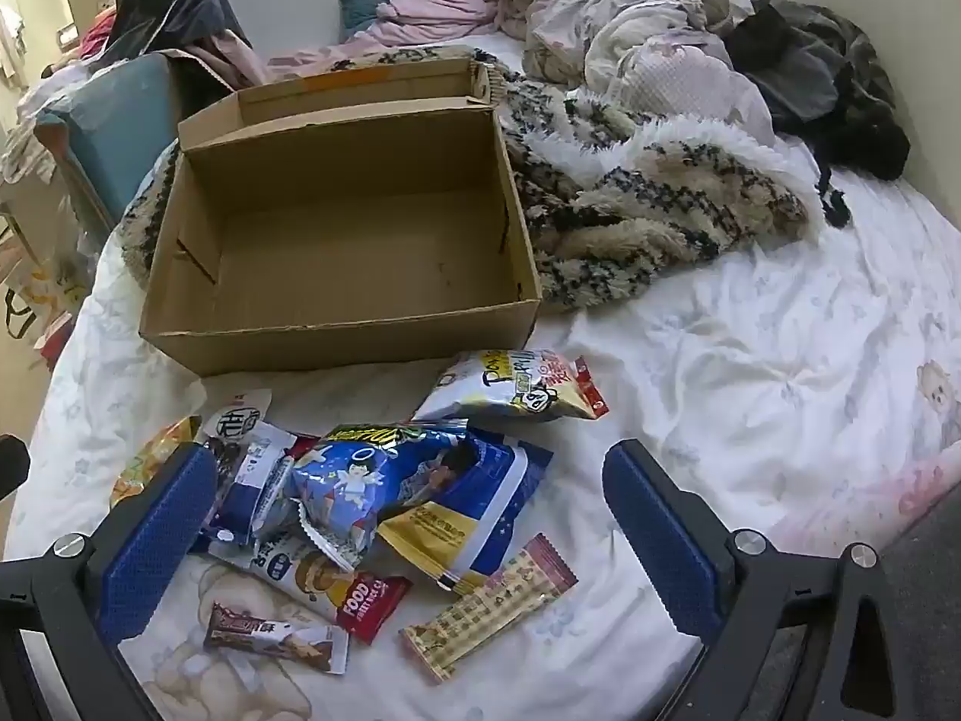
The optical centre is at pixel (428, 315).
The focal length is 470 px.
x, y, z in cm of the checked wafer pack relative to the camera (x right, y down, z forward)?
(4.3, 15.4, 21.0)
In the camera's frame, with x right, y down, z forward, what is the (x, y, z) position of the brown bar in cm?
(-7.2, 17.4, 20.1)
